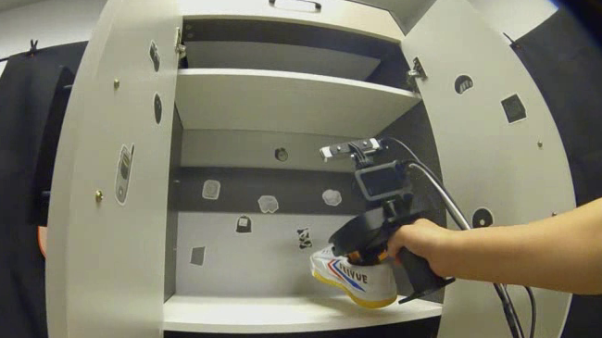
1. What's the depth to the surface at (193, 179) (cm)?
66.8 cm
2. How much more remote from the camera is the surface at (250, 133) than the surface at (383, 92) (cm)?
16.3 cm
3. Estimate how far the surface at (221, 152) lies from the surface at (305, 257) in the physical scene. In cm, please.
35.5 cm
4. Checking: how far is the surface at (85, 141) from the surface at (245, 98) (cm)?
48.0 cm
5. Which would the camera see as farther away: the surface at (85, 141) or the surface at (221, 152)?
the surface at (221, 152)
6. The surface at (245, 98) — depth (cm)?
59.4 cm
